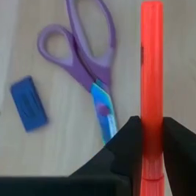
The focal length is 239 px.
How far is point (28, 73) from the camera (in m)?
0.23
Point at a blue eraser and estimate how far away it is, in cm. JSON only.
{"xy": [28, 103], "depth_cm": 21.8}
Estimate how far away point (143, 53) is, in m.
0.10
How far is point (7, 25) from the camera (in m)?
0.23
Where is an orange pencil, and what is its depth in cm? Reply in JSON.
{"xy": [150, 92], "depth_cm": 9.8}
